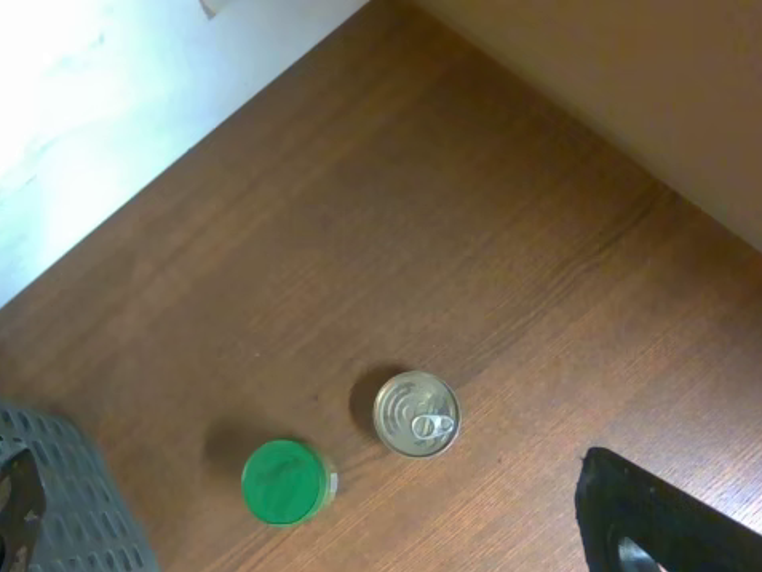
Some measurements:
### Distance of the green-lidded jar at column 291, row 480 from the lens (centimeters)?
About 41.2 cm

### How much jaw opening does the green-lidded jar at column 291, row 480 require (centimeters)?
About 6.9 cm

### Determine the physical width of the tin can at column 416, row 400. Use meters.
About 0.073 m

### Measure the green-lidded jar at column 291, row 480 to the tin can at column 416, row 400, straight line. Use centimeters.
About 13.0 cm

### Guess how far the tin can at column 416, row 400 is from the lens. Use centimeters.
About 46.1 cm

